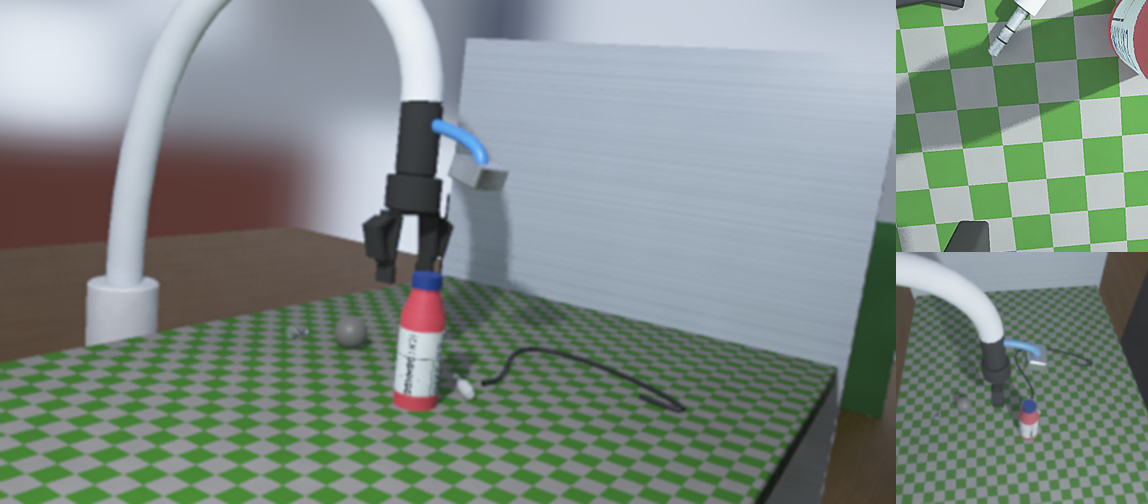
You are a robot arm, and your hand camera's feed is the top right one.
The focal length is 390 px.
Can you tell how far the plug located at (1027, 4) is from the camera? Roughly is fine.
8 in.
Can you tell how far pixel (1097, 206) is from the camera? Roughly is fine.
9 in.
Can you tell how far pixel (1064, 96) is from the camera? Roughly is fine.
9 in.
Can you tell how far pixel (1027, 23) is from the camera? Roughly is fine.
8 in.
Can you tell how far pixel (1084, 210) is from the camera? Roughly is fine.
10 in.
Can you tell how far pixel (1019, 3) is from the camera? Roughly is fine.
8 in.
